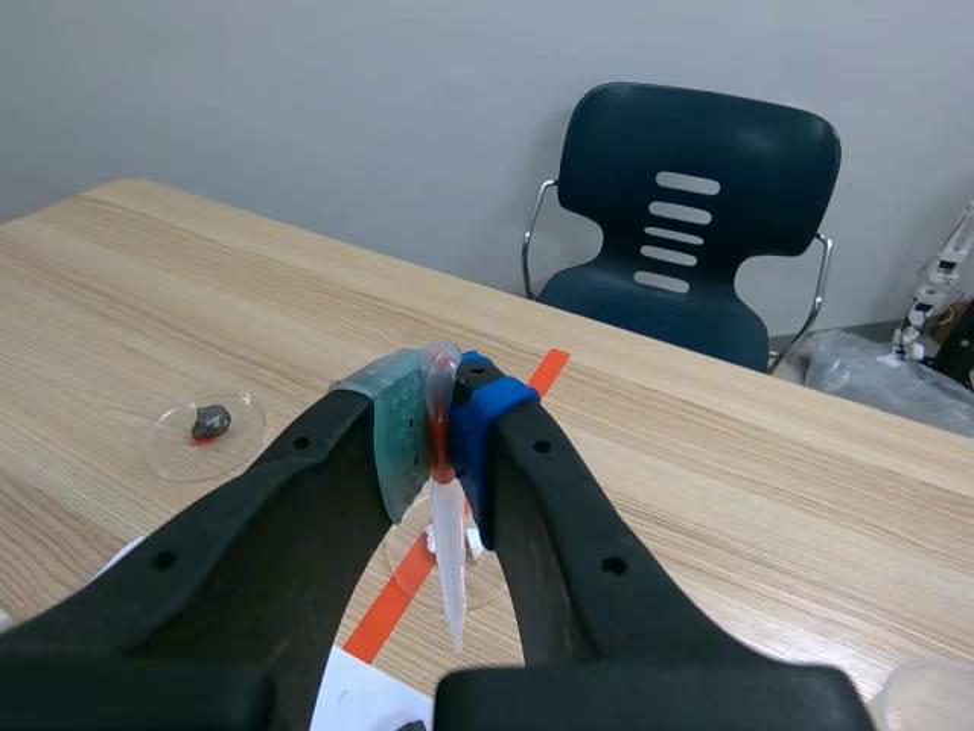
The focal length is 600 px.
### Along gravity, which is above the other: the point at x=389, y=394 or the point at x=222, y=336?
point at x=389, y=394

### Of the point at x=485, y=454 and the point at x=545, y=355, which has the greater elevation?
point at x=485, y=454

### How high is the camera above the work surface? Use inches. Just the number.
14.3

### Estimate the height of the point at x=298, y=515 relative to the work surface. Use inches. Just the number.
11.6

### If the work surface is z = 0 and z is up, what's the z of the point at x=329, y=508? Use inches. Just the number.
11.4

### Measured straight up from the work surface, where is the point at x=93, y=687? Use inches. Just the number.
12.4

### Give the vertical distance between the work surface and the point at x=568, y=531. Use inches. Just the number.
11.9

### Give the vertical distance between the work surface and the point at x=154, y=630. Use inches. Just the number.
12.1

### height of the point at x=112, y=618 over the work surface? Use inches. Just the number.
12.1

